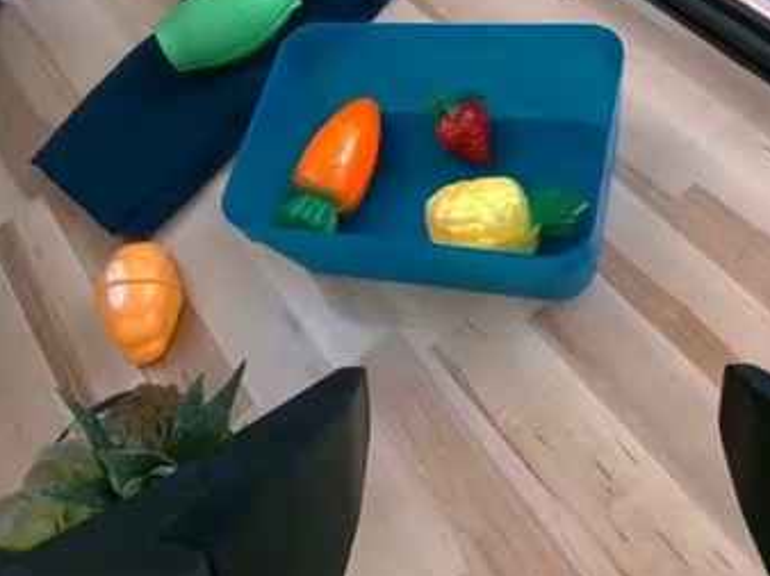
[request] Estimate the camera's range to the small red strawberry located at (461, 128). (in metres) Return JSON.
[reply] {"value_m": 0.397}
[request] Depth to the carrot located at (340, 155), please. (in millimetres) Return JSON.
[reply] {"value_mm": 400}
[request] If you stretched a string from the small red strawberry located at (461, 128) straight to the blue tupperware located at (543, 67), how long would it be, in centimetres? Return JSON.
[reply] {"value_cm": 5.4}
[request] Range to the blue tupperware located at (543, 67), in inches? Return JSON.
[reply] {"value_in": 15.2}
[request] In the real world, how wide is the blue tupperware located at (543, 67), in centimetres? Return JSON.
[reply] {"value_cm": 13.3}
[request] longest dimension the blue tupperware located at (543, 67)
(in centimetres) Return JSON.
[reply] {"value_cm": 19.1}
